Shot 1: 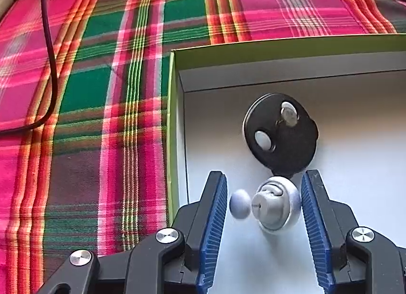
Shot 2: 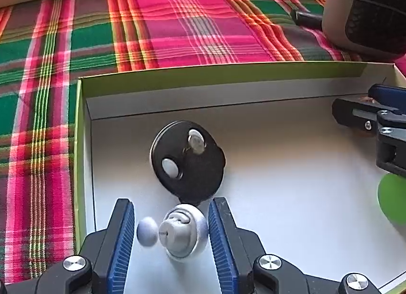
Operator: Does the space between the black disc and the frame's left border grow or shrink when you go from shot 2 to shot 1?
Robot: grow
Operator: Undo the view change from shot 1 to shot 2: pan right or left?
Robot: left
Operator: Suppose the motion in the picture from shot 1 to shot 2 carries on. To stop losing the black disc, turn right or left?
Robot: left
